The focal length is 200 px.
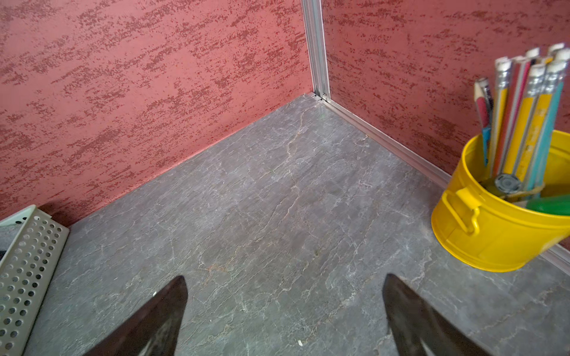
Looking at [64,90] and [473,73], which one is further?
[64,90]

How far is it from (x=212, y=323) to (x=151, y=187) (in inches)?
13.61

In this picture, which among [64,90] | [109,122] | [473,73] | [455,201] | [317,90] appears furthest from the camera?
[317,90]

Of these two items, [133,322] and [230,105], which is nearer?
[133,322]

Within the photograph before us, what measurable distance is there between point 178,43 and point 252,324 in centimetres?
47.1

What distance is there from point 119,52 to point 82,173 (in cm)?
27.1

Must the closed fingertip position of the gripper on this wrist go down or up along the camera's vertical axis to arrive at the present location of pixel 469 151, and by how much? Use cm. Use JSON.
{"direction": "up", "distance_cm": 7.2}

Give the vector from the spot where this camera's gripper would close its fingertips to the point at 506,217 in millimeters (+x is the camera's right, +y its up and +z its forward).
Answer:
(181, 18, 66)

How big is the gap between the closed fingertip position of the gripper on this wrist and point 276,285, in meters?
0.20

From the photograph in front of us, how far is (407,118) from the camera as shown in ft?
1.24

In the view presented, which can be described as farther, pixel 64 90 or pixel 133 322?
pixel 64 90

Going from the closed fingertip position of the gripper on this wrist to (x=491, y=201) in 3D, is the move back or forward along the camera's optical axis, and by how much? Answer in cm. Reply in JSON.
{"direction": "forward", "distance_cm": 6.7}

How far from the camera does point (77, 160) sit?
431mm

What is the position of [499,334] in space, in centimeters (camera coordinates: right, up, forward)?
(20.9, -14.3, 19.1)

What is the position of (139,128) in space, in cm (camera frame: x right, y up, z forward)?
(-31.7, 9.5, 44.7)

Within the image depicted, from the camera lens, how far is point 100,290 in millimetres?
341

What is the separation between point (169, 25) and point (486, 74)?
1.633 ft

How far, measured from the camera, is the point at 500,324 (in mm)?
195

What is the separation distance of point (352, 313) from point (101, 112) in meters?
0.55

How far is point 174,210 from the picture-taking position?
1.352ft

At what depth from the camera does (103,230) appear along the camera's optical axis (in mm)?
433

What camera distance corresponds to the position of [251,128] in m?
0.52

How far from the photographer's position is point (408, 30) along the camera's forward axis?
0.30m

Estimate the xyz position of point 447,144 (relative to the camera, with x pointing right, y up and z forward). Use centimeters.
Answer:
(27.4, 4.6, 33.0)

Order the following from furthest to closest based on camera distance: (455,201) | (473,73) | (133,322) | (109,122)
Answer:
1. (109,122)
2. (473,73)
3. (455,201)
4. (133,322)

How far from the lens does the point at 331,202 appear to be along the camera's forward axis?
0.33 meters

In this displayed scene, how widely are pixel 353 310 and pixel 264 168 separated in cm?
27.2
